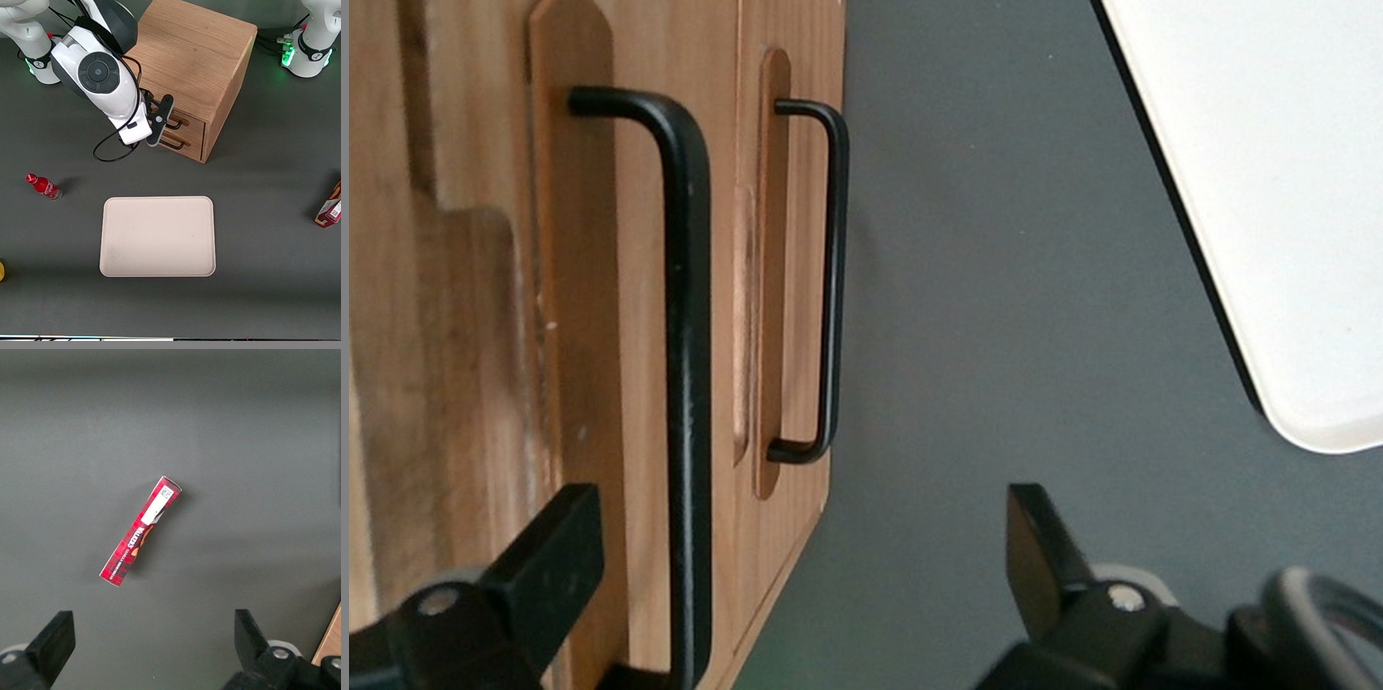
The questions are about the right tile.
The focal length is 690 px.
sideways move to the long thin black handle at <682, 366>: 2.7 cm left
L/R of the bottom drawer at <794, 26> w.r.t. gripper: left
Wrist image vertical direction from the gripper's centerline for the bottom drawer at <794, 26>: up
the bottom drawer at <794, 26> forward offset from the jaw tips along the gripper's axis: 18.8 cm
